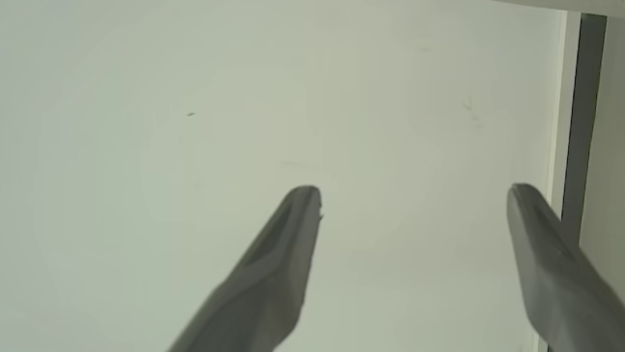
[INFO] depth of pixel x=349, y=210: 0.71 m
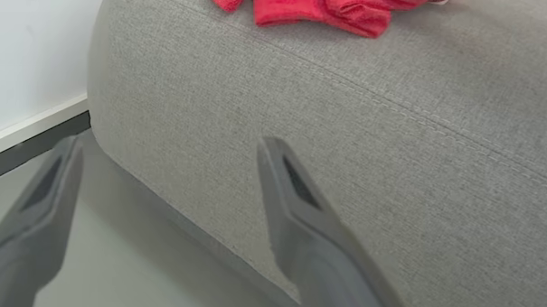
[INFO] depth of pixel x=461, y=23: 0.37 m
